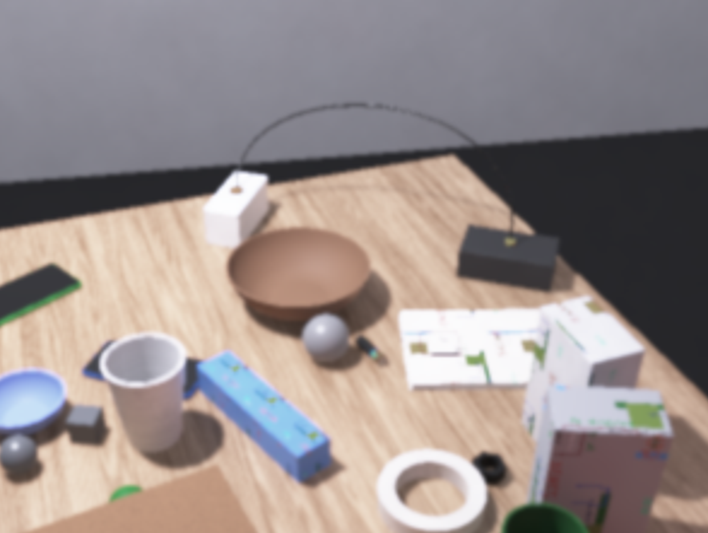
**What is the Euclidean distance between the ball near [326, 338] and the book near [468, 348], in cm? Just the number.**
17.9

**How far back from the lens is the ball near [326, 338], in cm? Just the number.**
108.4

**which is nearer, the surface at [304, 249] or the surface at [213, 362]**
surface at [213, 362]

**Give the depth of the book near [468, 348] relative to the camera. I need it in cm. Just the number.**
112.8

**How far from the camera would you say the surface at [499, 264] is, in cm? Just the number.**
124.7

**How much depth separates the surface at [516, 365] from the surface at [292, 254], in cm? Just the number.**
17.4

